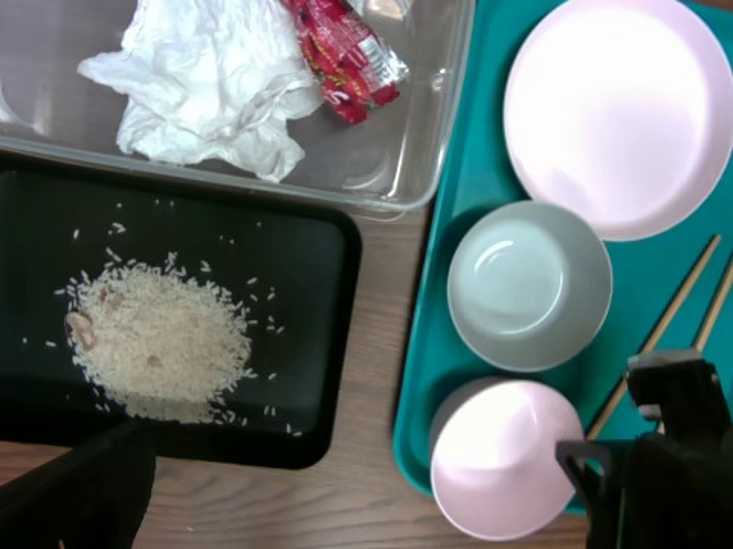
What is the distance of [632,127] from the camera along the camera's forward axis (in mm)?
380

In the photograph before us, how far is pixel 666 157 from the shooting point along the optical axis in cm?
38.4

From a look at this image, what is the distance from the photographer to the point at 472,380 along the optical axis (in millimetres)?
395

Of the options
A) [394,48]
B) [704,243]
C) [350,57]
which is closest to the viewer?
[350,57]

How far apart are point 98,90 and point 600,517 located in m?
0.434

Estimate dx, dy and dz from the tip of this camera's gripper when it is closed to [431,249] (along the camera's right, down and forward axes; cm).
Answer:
(4.5, -5.3, 27.6)

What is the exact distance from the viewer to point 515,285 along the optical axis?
1.263ft

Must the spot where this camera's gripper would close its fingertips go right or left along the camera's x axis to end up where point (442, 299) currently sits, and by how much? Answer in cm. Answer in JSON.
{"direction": "right", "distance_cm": 5.5}

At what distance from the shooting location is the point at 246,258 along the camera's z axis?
1.230 ft

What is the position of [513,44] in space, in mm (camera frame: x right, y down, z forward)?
(113, -176, 372)

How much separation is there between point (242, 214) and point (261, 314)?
0.251 feet

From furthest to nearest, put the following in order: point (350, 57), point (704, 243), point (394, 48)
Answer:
point (704, 243) > point (394, 48) > point (350, 57)

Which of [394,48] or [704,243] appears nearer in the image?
[394,48]

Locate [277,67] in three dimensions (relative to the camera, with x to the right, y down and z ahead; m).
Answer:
(-0.059, -0.139, 0.335)

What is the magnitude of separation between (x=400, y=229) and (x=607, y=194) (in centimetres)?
16.7

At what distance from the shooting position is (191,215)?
1.211 feet

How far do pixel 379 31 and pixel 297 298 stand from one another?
8.10 inches

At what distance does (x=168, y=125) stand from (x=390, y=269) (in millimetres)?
185

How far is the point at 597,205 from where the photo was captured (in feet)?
1.257

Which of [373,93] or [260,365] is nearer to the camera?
[373,93]

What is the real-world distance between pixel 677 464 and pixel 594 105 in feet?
1.193

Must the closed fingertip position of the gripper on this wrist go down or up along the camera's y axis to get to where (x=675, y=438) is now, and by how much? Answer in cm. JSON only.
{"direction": "down", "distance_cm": 5.9}

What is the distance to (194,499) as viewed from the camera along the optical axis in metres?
0.393

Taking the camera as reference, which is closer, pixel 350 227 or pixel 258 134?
pixel 258 134

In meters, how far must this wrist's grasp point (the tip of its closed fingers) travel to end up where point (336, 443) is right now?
0.318

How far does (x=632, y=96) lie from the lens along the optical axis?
37.8 centimetres

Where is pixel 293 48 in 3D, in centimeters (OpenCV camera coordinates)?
(-4.8, -15.2, 33.5)
